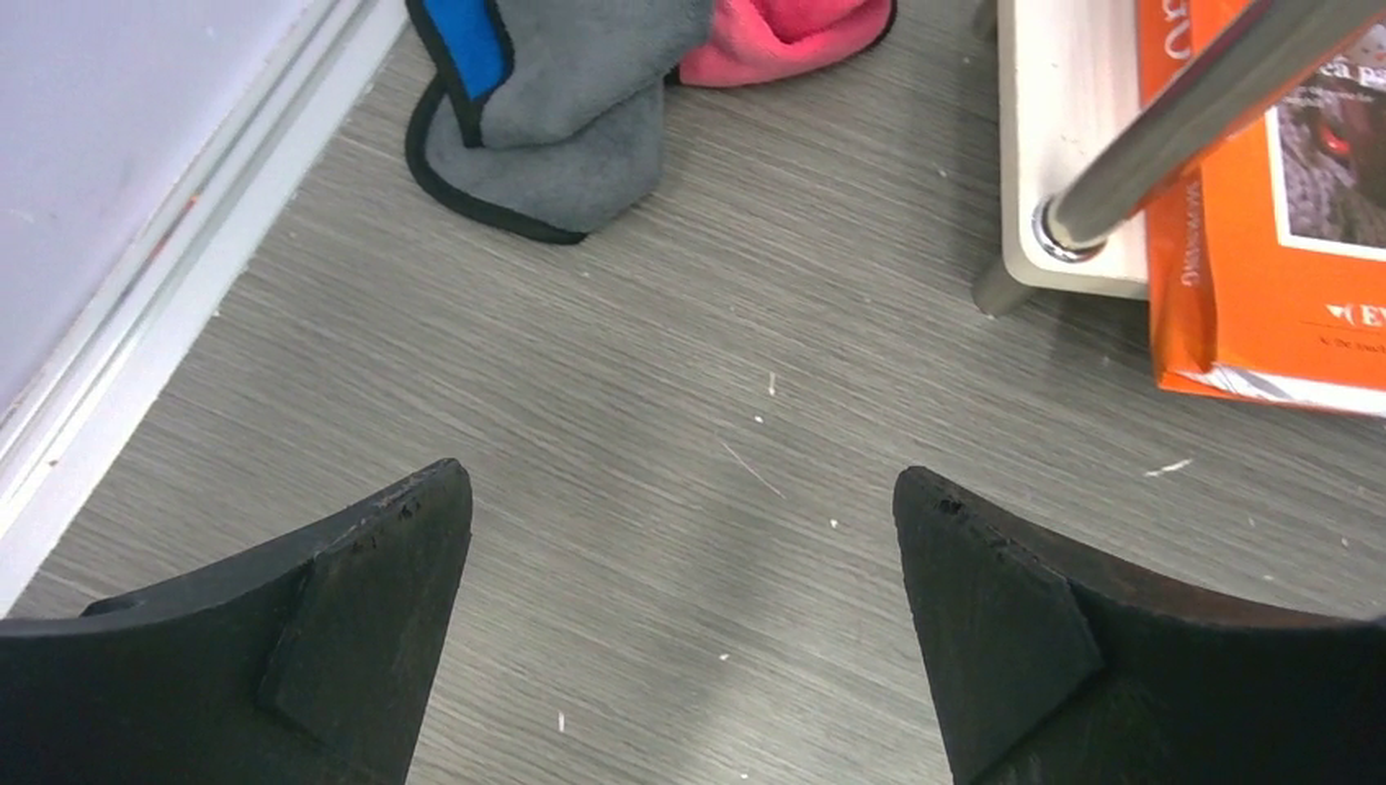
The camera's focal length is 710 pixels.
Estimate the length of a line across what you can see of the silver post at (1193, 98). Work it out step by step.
True span ~ 2.2 cm
Endpoints: (1176, 77), (1225, 137)
Apparent span = sqrt((1225 - 1176)**2 + (137 - 77)**2) = 77 px
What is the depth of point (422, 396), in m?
0.311
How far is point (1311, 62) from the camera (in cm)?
17.7
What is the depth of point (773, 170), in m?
0.350
